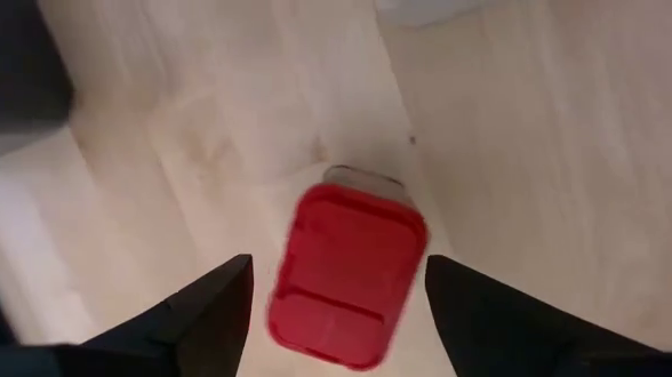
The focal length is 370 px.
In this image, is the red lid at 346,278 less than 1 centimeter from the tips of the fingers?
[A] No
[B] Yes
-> A
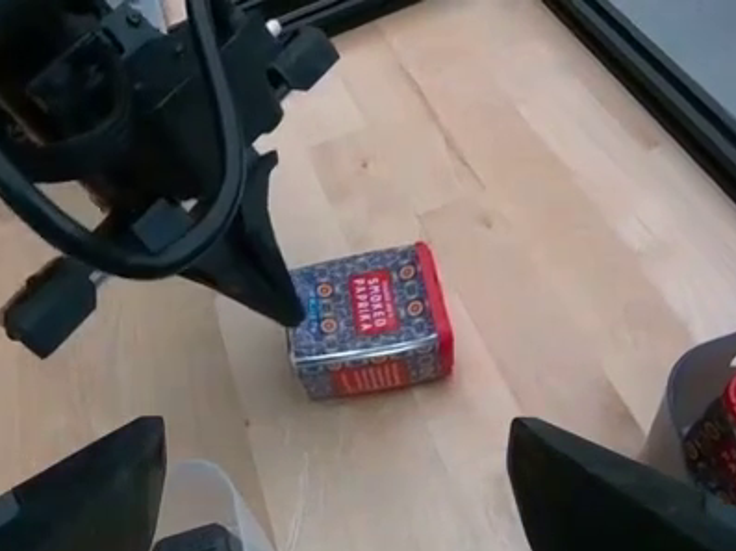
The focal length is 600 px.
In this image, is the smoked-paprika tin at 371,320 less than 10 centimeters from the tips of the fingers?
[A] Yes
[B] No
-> B
